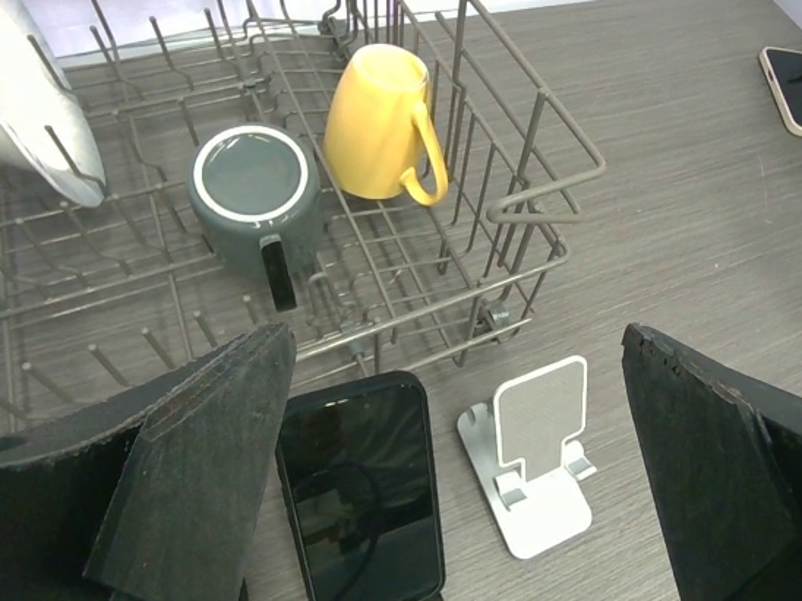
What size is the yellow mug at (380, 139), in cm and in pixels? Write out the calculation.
Physical span ≈ 11.8 cm
Opposite edges: (363, 47), (392, 196)
Apparent span = √((392 − 363)² + (196 − 47)²) = 152 px
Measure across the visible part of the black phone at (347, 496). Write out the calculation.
Physical span ≈ 7.7 cm
Opposite edges: (285, 504), (437, 487)
Apparent span = √((437 − 285)² + (504 − 487)²) = 153 px
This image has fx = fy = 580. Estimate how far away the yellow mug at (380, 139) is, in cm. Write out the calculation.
Depth = focal length × physical span / apparent span = 580 × 11.8 / 152 = 45.0 cm
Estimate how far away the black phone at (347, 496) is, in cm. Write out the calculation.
Depth = focal length × physical span / apparent span = 580 × 7.7 / 153 = 29.2 cm
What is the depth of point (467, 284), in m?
0.503
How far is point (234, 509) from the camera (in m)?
0.111
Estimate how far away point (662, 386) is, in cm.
12.1
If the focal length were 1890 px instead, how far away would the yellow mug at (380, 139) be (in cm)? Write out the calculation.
Depth = focal length × physical span / apparent span = 1890 × 11.8 / 152 = 146.7 cm
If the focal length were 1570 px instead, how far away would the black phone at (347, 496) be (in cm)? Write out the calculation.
Depth = focal length × physical span / apparent span = 1570 × 7.7 / 153 = 79.0 cm
